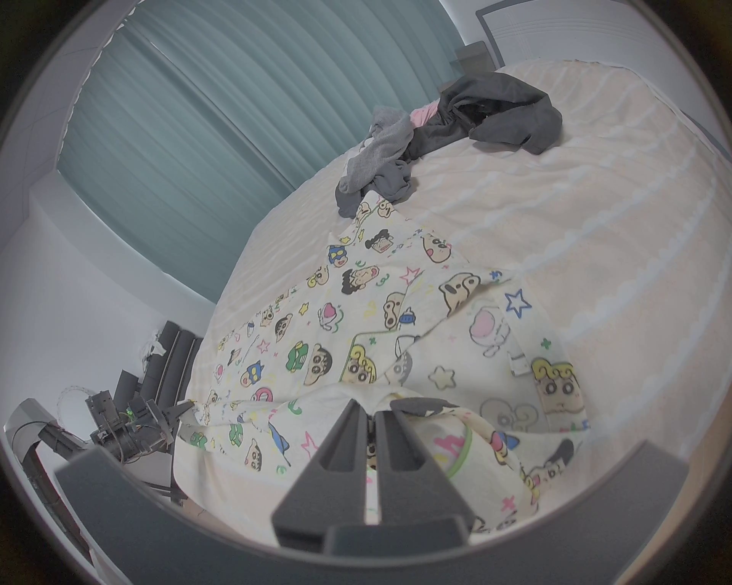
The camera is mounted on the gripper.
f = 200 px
Of the spot at pixel (x=294, y=266) and the spot at pixel (x=537, y=244), the one in front from the camera's view is the spot at pixel (x=537, y=244).
The camera sees the spot at pixel (x=544, y=287) at a depth of 136 mm.
The spot at pixel (x=321, y=351) appears at a camera distance of 240 mm.
Between the spot at pixel (x=544, y=287) and the spot at pixel (x=294, y=266), the distance is 450 mm.
In this photo, of the spot at pixel (x=294, y=309) and the spot at pixel (x=311, y=113), the one closer to the camera is the spot at pixel (x=294, y=309).
The camera sees the spot at pixel (x=292, y=381) at a depth of 245 mm.
